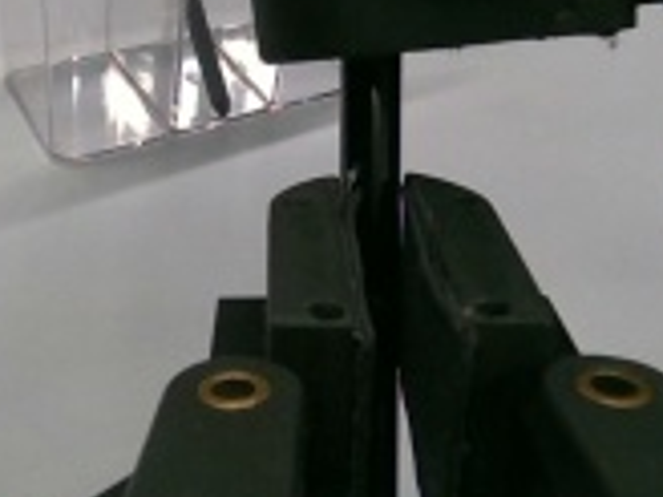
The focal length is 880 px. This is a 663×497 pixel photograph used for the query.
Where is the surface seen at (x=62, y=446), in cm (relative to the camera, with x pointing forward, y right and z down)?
(21.9, -6.8, 4.9)

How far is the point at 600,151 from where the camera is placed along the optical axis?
1.149ft

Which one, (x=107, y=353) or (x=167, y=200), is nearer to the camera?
(x=107, y=353)

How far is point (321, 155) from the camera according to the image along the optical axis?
317 mm

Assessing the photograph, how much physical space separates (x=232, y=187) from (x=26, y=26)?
0.09 m

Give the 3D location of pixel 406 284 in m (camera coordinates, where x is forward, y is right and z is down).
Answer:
(0.090, 0.007, 0.004)

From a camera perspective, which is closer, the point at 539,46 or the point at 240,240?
the point at 240,240

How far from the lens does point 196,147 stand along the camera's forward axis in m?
0.31

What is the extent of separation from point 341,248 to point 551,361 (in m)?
0.02

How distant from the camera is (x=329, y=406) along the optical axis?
7.5 cm

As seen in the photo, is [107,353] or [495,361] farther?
[107,353]

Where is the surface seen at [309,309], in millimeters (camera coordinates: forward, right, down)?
(76, -2, 5)

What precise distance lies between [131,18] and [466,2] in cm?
20.6

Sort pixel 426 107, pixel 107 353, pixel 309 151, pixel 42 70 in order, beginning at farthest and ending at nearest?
pixel 426 107 > pixel 309 151 > pixel 42 70 > pixel 107 353

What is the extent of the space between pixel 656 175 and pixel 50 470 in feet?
0.82

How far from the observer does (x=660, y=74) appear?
0.40 m

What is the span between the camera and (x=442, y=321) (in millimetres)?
79

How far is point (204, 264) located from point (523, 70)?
186 millimetres

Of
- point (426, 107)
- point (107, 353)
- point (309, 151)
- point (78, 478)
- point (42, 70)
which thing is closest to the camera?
point (78, 478)

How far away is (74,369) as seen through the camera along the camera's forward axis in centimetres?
23.5

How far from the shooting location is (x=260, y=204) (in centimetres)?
29.4

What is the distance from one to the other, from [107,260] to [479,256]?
0.20m

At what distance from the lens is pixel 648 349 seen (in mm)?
279
